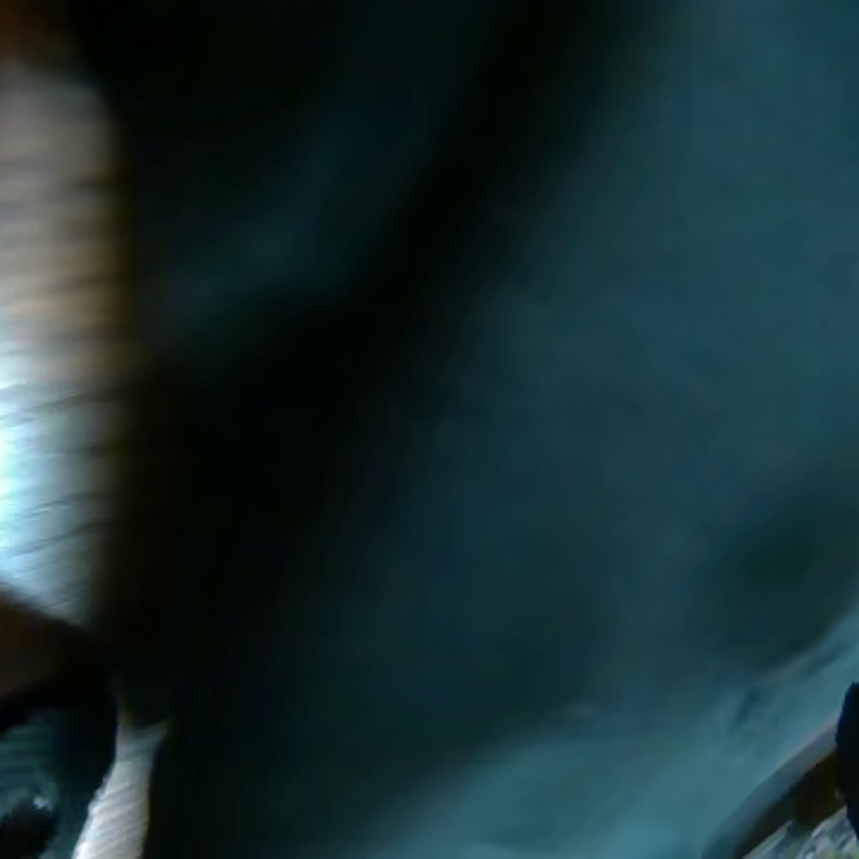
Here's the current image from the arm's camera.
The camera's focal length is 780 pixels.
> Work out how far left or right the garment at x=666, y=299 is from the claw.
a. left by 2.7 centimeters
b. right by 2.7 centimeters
b
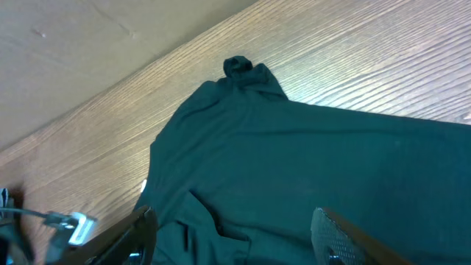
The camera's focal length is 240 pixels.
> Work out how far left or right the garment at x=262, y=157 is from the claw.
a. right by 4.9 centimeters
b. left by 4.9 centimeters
a
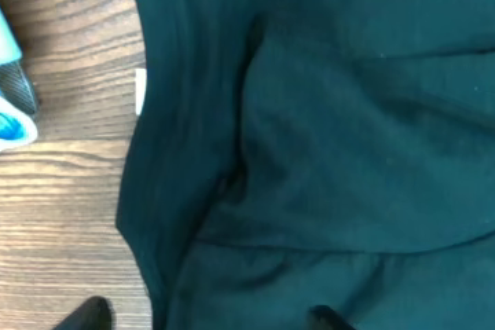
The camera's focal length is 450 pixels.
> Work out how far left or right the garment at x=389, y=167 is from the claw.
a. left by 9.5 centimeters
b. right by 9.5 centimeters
b
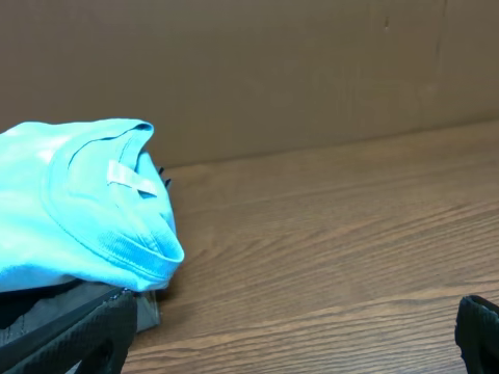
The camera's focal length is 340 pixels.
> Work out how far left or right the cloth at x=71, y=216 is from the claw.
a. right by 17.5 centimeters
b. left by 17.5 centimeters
b
